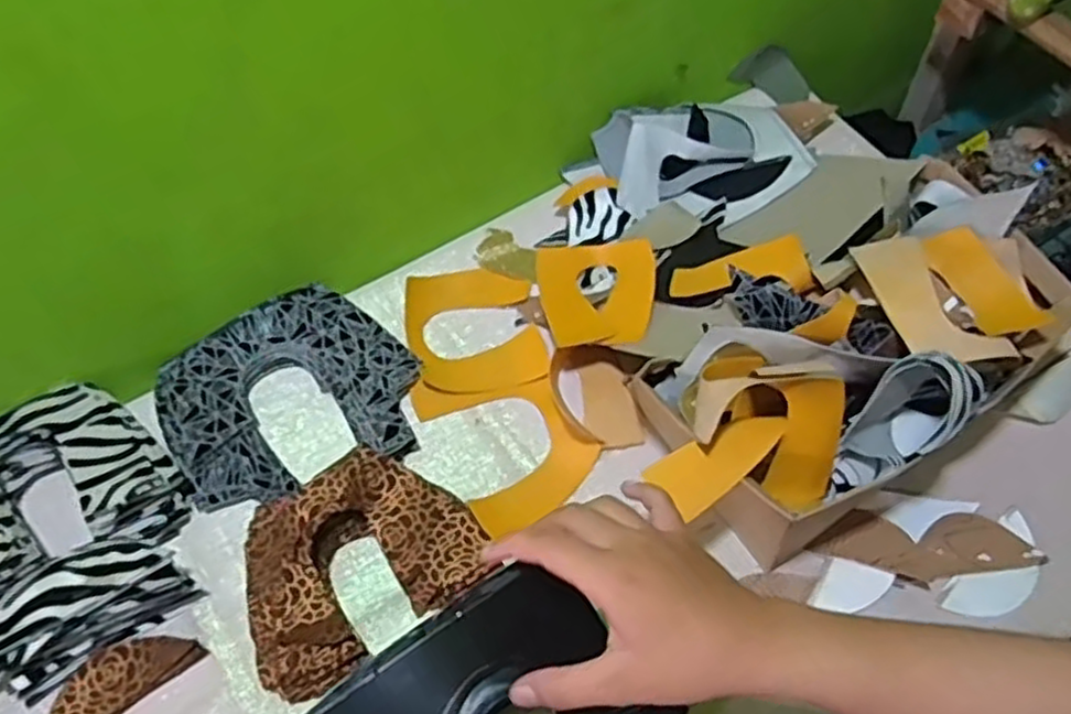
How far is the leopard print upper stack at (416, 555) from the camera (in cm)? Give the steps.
Edge pixels: (256, 668), (470, 511)
Real size ≈ 19.6 cm
Apparent size = sqrt((470 - 256)^2 + (668 - 511)^2) = 265 px
Focal length ≈ 800 px
Distance from the camera = focal length * real size / apparent size = 800 * 19.6 / 265 = 59.2 cm
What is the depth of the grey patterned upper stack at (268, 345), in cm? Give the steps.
Edge pixels: (162, 437), (410, 352)
Real size ≈ 21.6 cm
Apparent size = sqrt((410 - 162)^2 + (437 - 352)^2) = 262 px
Distance from the camera = focal length * real size / apparent size = 800 * 21.6 / 262 = 66.0 cm
